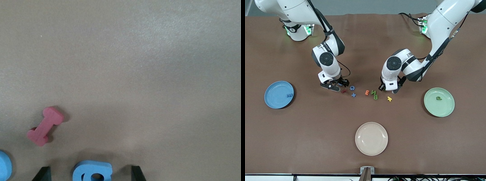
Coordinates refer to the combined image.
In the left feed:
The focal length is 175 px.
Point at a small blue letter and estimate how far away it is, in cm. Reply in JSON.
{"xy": [92, 174], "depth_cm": 15.5}
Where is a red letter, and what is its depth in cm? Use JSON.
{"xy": [46, 127], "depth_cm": 14.2}
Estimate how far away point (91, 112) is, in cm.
14.8
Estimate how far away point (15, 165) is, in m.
0.155
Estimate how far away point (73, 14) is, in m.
0.137
